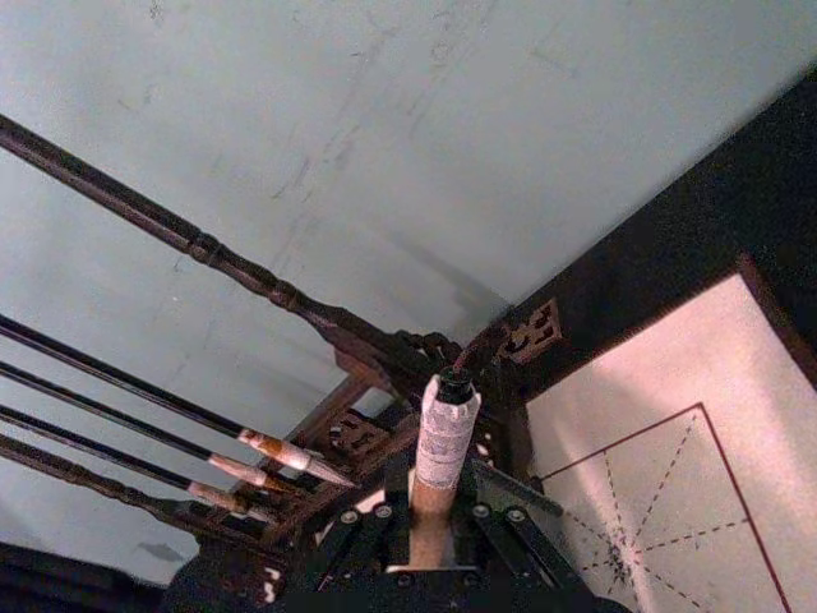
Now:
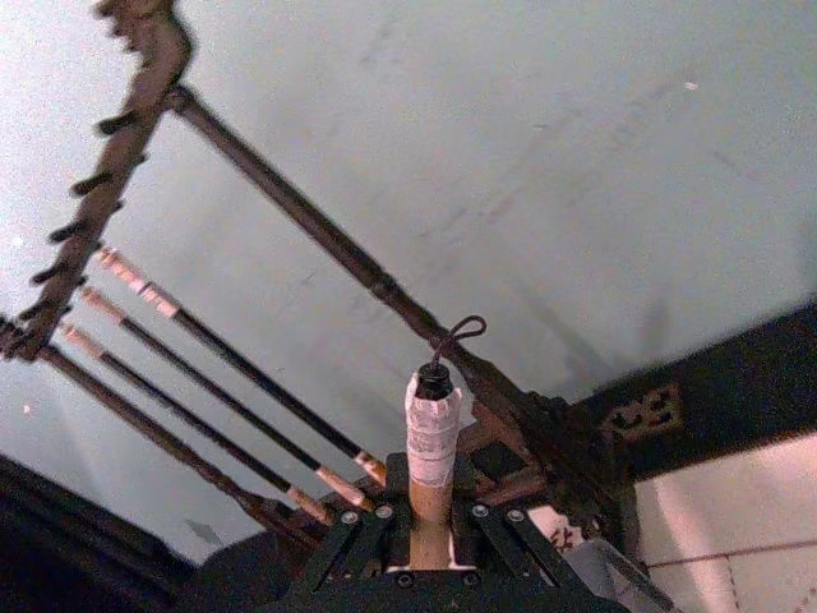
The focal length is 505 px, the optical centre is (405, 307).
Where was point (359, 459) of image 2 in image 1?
[243, 437]
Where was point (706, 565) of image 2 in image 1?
[589, 463]
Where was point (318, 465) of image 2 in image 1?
[209, 454]
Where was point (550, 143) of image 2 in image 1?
[373, 71]
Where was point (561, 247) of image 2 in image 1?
[415, 180]
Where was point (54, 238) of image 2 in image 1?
out of view
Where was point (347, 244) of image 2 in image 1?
[149, 208]
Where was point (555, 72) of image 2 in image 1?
out of view
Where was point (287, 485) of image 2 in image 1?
[188, 482]
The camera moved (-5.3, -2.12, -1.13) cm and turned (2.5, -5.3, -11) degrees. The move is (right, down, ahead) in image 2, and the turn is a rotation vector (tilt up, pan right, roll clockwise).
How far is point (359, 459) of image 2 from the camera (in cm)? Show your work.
In image 1: (243, 437)
Lens distortion: small
Without the rotation = (243, 437) rotated by (-2.5, 5.3, 11) degrees = (268, 428)
Disparity in x = 268 - 359 = -91 px
Pixels from centre = 268 - 405 = -137 px
Depth = (focal length × move right - pixels from centre × move ahead) / disparity = (505 × (-5.3) - (-137) × (-1.13)) / (-91) = (-2676.5 - 154.81) / (-91) = -2831.31 / (-91) = 31.1 cm
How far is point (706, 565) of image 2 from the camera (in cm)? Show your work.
In image 1: (589, 463)
Lens distortion: small
Without the rotation = (589, 463) rotated by (-2.5, 5.3, 11) degrees = (609, 532)
Disparity in x = 609 - 706 = -97 px
Pixels from centre = 609 - 405 = 204 px
Depth = (focal length × move right - pixels from centre × move ahead) / disparity = (505 × (-5.3) - 204 × (-1.13)) / (-97) = (-2676.5 - (-230.52)) / (-97) = -2445.98 / (-97) = 25.2 cm
